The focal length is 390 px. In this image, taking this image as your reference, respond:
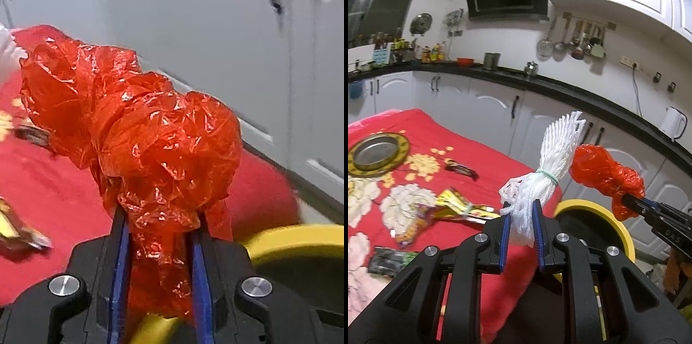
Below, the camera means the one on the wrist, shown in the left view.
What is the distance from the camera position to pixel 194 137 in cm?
10.9

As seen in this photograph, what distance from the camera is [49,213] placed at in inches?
12.36

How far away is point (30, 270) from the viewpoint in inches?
10.56

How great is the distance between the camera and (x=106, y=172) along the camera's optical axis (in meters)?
0.117

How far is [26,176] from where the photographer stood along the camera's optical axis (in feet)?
1.168

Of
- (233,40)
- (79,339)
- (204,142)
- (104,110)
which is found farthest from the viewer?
(233,40)

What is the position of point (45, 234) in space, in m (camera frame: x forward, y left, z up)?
(0.294, 0.099, -0.051)

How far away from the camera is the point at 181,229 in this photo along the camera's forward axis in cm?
10.2

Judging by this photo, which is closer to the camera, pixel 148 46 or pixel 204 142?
pixel 204 142

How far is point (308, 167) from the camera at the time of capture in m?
0.928

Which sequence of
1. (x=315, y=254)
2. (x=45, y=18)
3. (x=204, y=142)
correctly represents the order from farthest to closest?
(x=45, y=18)
(x=315, y=254)
(x=204, y=142)

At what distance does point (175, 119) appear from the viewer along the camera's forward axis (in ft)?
0.375

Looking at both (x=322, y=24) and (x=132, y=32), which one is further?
(x=132, y=32)

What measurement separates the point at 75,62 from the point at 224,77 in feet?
3.186

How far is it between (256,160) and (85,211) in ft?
0.526

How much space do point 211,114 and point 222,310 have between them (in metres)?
0.060

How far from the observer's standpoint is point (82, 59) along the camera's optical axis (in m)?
0.145

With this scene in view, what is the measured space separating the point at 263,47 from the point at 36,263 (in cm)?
76.2

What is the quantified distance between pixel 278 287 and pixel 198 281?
0.75 inches

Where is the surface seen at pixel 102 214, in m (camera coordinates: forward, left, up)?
(0.306, 0.055, -0.035)

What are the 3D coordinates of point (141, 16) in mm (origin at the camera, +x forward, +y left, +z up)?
(1347, 113, 575)

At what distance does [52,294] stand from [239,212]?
0.816 feet
